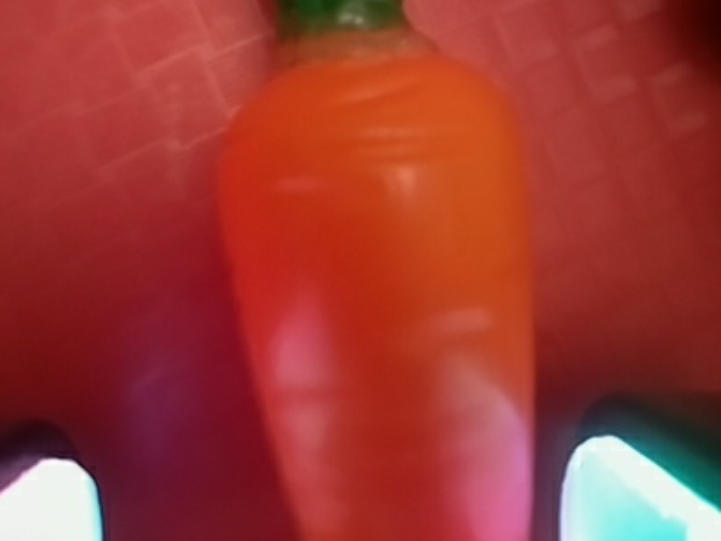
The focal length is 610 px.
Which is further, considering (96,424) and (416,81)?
(96,424)

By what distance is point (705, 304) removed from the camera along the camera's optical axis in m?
0.084

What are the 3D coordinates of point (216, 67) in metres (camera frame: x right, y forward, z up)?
(-0.017, 0.068, 0.024)

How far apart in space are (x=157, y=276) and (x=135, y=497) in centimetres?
2.8

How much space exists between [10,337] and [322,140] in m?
0.047

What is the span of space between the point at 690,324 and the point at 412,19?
55 mm

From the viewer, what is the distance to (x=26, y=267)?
6.7 centimetres

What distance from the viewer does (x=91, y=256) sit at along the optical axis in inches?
2.69

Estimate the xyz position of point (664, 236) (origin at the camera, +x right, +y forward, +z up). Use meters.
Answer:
(0.040, 0.082, 0.004)

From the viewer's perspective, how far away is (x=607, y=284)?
0.266 feet

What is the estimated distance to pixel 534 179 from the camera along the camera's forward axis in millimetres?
77

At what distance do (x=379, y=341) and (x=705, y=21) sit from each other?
0.213 feet

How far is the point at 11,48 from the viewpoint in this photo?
0.063 m

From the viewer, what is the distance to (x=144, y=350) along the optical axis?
7.1cm

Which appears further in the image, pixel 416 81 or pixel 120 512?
pixel 120 512

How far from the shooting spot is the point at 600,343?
0.082 meters

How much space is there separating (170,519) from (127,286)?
3.0 centimetres

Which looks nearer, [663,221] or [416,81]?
[416,81]

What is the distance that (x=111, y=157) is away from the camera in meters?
0.067

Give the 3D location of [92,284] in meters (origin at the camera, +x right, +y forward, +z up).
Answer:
(-0.031, 0.069, -0.002)

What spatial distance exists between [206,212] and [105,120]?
0.016 m
